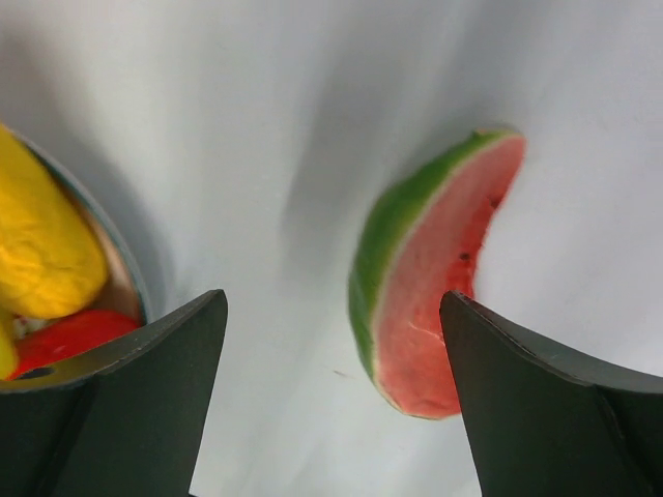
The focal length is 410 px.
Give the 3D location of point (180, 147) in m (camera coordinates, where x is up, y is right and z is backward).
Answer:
(0.048, -0.072, -0.187)

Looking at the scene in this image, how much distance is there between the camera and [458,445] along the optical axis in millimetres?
246

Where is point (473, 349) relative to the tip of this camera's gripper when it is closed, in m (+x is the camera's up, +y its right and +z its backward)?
(-0.011, 0.040, 0.035)

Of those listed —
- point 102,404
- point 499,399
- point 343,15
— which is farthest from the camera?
point 343,15

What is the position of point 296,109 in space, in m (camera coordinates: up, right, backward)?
(0.061, -0.017, -0.174)

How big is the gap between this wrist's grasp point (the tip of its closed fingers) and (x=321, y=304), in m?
0.067

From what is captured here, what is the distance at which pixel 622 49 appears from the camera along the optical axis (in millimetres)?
151

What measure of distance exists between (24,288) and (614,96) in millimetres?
251

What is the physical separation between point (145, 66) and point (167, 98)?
15 mm

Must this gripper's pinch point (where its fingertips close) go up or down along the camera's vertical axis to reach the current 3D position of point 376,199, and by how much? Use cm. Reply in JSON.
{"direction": "up", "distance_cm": 4.1}

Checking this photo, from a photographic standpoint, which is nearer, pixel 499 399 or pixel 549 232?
pixel 499 399

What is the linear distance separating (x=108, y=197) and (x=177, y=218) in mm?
37

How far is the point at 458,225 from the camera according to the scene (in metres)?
0.173

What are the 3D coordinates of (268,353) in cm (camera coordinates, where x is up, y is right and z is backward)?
(-5.9, -3.9, -23.3)

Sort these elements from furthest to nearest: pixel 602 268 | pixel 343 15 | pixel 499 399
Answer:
pixel 602 268 → pixel 343 15 → pixel 499 399

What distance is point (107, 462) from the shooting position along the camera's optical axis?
7.3 cm

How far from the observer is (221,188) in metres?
0.194

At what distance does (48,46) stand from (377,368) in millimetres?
200

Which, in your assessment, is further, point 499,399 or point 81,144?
point 81,144

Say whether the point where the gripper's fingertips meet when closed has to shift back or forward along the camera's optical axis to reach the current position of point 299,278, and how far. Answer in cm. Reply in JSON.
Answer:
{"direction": "forward", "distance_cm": 6.0}

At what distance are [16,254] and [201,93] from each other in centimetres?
9.9

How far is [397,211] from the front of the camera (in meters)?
0.173

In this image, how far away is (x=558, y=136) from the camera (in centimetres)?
16.7

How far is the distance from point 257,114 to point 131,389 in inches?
5.14

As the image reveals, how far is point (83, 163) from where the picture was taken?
0.196 meters

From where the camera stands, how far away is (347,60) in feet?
0.538

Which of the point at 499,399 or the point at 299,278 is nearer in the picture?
the point at 499,399
